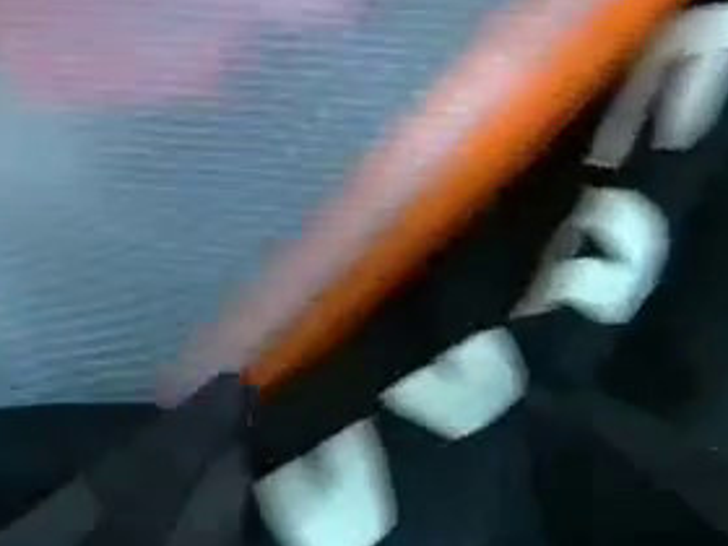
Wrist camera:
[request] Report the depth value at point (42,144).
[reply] Roughly 160 millimetres.
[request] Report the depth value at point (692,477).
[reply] Roughly 78 millimetres.
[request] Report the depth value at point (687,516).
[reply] Roughly 72 millimetres.
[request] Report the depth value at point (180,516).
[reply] Roughly 69 millimetres.
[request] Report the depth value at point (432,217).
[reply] Roughly 155 millimetres.
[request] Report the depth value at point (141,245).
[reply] Roughly 167 millimetres.
